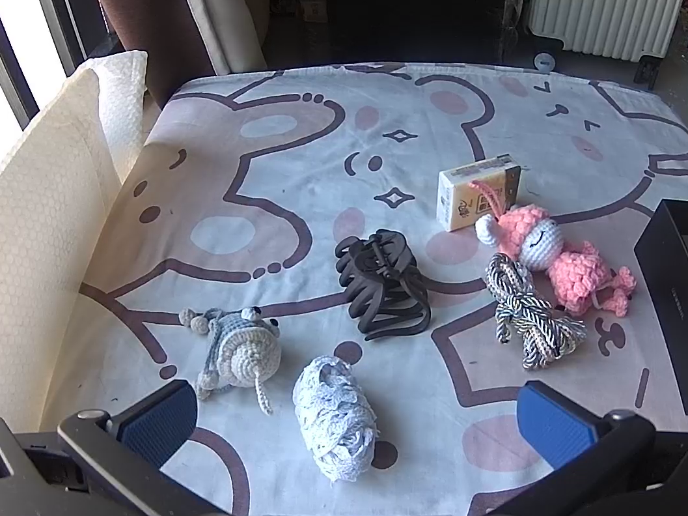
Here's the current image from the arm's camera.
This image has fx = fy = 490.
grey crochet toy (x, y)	<241, 350>
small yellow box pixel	<479, 191>
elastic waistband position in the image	not in view
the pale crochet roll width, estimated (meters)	0.048
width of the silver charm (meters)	not in this picture
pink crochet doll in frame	yes
